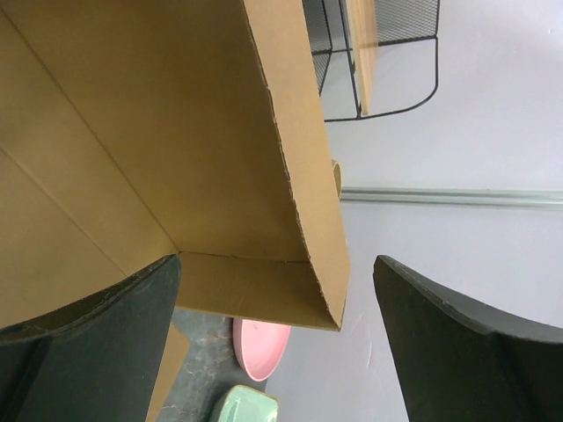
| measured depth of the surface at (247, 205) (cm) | 26.7 |
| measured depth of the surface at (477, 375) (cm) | 7.1 |
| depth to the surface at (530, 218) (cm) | 69.7 |
